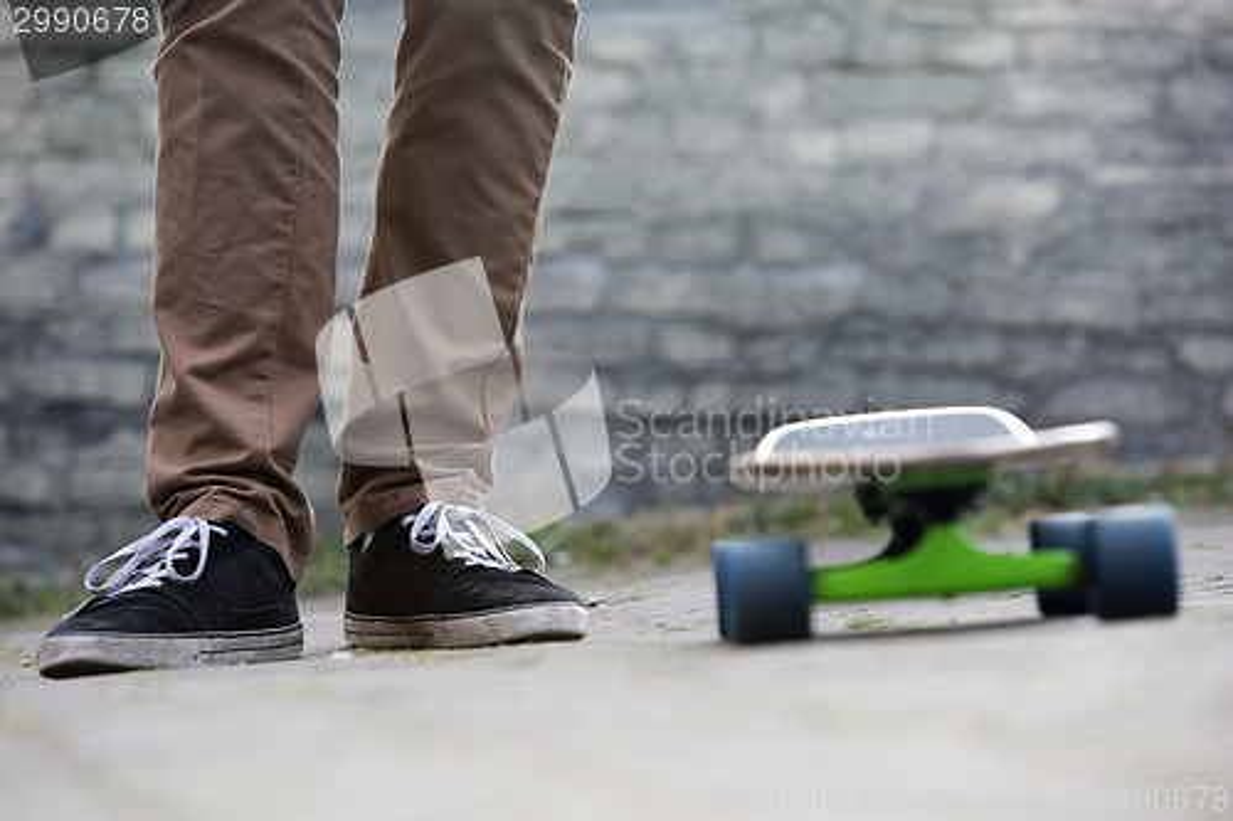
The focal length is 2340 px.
Do you know how wide the black sneaker located at (181, 605) is? [feet] -> 0.3 feet
Find the depth of the white shoelace located at (156, 558). [feet] -> 5.4 feet
Would a 0.08 feet slot accommodate the black skateboard wheel located at (1135, 563) widthwise? Yes or no? -> No
